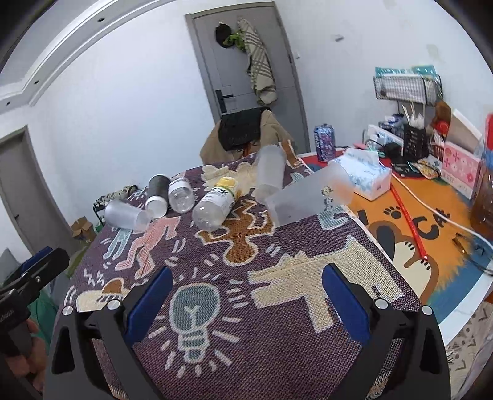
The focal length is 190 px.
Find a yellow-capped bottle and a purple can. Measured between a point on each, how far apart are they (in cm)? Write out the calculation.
Yellow-capped bottle: at (216, 204), depth ≈ 36.0 cm
Purple can: at (324, 142), depth ≈ 50.8 cm
Difference across the image ≈ 35.2 cm
Depth difference = 50.8 - 36.0 = 14.8 cm
Straight-line distance = sqrt(difference across the image^2 + depth difference^2) = sqrt(35.2^2 + 14.8^2) = 38.2 cm
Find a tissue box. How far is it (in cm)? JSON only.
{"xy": [367, 175], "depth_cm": 33.0}
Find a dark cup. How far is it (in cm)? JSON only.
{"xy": [157, 193], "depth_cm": 48.3}
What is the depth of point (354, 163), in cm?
36.8
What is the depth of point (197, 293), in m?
0.26
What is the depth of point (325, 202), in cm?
31.0
